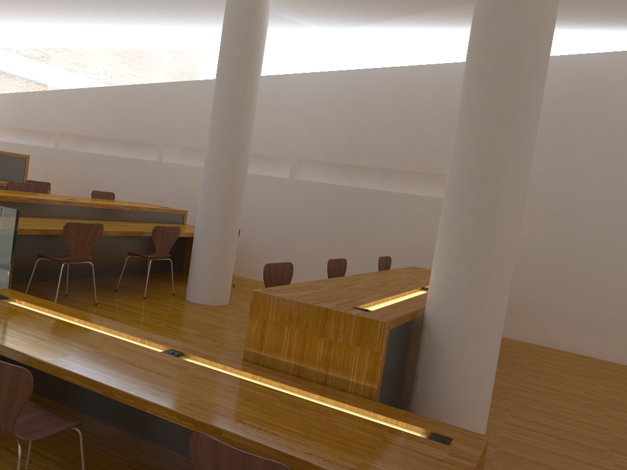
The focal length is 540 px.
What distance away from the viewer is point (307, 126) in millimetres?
6844

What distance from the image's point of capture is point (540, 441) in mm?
2984

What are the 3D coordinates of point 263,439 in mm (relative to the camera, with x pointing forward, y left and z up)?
(1984, 182, -746)

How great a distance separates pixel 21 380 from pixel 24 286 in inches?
123

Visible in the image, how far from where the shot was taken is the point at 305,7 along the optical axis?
601cm

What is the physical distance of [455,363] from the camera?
284cm

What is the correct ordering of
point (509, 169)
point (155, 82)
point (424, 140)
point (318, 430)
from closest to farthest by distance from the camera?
point (318, 430) → point (509, 169) → point (424, 140) → point (155, 82)

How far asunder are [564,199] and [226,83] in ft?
11.7

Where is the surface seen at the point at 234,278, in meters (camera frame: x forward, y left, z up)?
(7.02, 1.02, -0.57)

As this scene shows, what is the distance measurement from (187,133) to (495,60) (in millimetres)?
5621

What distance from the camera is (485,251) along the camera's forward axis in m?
2.79

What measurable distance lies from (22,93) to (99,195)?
3571 mm

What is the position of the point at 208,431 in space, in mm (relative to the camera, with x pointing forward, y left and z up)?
(2045, 395, -741)

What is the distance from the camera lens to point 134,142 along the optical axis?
27.5 feet

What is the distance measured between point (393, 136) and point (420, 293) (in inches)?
116

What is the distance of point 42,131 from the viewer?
9130 mm

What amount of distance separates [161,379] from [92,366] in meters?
0.32

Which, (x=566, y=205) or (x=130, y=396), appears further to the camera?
(x=566, y=205)

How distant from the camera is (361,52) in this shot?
6.67 m

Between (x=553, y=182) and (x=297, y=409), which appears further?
(x=553, y=182)

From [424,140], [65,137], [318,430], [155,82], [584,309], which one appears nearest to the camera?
[318,430]

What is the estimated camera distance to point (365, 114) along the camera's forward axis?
650cm

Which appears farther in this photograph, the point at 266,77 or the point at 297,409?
the point at 266,77
